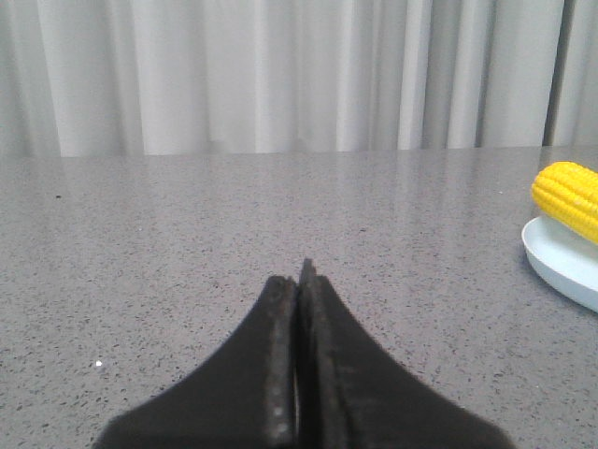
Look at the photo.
1. Ranking the spot at (222, 345) and the spot at (463, 61) by distance from the camera, which comes out farther?
The spot at (463, 61).
2. Which one is less deep in the scene, the spot at (390, 394) or the spot at (163, 294)?
The spot at (390, 394).
3. In this photo, does the spot at (565, 156) lie less than 90 centimetres from the point the shot was taken from? Reply YES or NO.
YES.
4. What's the range from the camera to the spot at (338, 277)? Don't use digits.
Thirty-five centimetres.
5. What's the depth of the spot at (483, 309) in this frame? Don't use digits.
Thirty centimetres.
